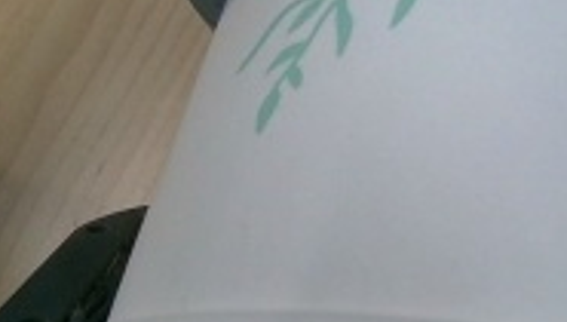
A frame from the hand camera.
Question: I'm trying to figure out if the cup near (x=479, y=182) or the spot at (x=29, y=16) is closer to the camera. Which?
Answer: The cup near (x=479, y=182).

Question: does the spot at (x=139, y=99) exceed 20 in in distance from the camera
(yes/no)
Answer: No.

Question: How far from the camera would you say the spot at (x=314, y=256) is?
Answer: Approx. 2.0 in.

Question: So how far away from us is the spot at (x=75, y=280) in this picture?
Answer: Approx. 3.0 in.

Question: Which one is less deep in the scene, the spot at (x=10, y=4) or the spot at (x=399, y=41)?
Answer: The spot at (x=399, y=41).

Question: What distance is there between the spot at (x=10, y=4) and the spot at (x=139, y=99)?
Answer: Approx. 3.0 in.

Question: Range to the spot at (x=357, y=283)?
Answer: Approx. 1.9 in.

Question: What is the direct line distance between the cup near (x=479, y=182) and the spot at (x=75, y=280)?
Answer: Approx. 1.9 in.

